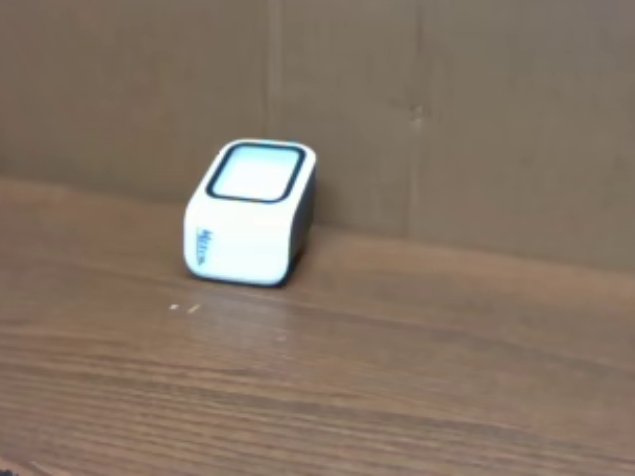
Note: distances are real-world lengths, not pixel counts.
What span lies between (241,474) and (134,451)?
63 mm

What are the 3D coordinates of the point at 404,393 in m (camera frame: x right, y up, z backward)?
(0.056, -0.100, -0.431)

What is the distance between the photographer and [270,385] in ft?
1.436

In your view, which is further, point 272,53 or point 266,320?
point 272,53

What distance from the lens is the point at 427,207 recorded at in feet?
2.123

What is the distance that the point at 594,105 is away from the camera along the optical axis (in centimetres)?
55.8

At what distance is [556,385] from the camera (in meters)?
0.439

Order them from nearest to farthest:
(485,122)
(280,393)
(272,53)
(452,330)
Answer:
1. (280,393)
2. (452,330)
3. (485,122)
4. (272,53)

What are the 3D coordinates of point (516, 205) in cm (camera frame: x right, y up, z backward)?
(18.3, 2.9, -61.3)

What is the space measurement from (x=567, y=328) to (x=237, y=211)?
27.4cm

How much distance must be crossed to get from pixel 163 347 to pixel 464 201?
0.309 meters

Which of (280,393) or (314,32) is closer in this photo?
(280,393)

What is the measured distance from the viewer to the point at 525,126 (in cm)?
58.5

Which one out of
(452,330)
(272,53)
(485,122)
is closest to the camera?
(452,330)

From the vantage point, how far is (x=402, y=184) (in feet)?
2.124

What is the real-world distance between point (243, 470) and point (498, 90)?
387mm

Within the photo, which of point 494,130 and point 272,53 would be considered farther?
point 272,53

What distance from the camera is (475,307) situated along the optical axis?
53.5 cm

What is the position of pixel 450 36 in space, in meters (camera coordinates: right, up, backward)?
(0.114, 0.172, -0.582)

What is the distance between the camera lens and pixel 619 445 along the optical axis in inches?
15.13

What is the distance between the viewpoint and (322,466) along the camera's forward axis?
0.368 metres

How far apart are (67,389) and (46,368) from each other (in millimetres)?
32

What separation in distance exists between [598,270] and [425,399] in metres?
0.265
